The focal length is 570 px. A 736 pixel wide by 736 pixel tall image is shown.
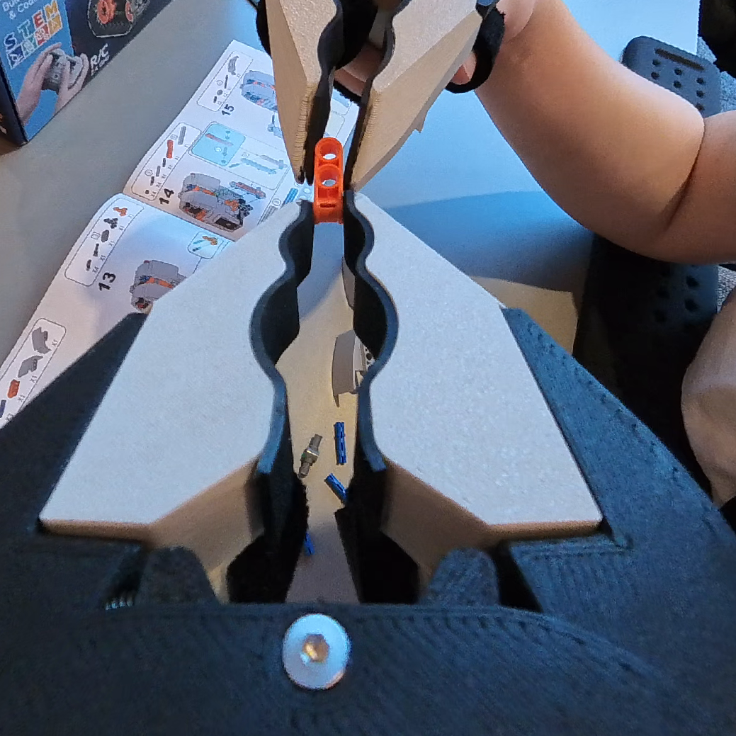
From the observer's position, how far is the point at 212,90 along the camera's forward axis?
1.370 ft

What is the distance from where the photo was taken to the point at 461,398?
83 mm

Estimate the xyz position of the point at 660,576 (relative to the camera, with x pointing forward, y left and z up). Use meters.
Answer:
(0.067, -0.030, -0.020)

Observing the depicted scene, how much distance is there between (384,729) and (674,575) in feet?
0.113

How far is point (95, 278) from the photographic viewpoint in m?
0.337

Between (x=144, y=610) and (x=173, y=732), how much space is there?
0.034 ft

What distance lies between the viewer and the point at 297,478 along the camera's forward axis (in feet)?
1.141

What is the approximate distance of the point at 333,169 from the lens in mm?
134

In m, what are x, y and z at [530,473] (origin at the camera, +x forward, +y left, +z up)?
(0.075, -0.019, -0.012)

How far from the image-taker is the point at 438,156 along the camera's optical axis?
1.499 feet

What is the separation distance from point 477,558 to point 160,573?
1.30 inches

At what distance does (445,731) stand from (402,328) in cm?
5.3

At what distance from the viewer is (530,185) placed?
0.473m

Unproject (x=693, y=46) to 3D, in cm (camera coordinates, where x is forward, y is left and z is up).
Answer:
(60.2, -36.4, 36.2)

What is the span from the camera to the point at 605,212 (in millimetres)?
371

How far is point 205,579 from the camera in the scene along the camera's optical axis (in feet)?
0.208
